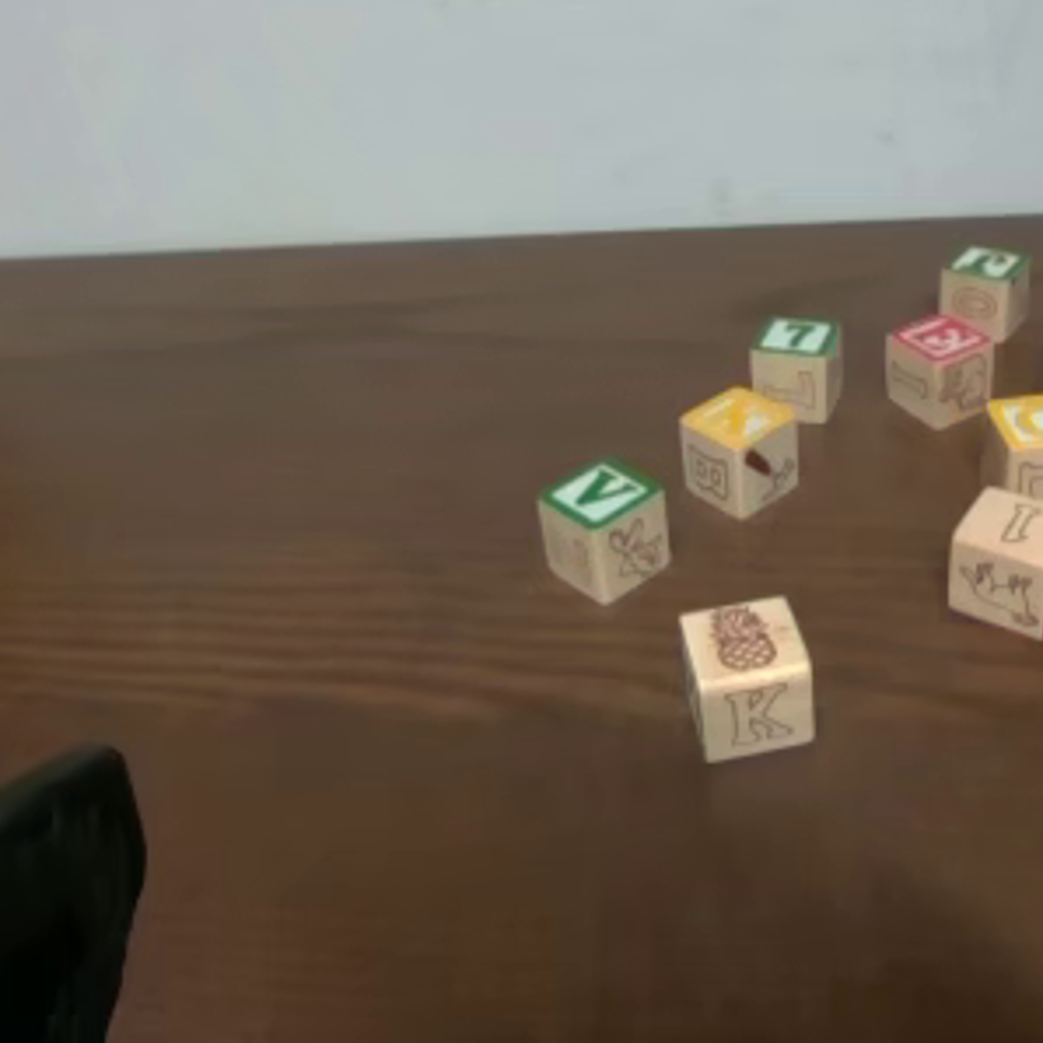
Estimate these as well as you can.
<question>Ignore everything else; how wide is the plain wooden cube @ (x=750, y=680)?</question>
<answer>roughly 3 cm</answer>
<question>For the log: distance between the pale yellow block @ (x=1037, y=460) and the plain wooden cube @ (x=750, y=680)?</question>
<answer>That's roughly 14 cm.</answer>
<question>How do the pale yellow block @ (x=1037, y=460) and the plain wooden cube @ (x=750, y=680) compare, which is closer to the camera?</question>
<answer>It's the plain wooden cube.</answer>
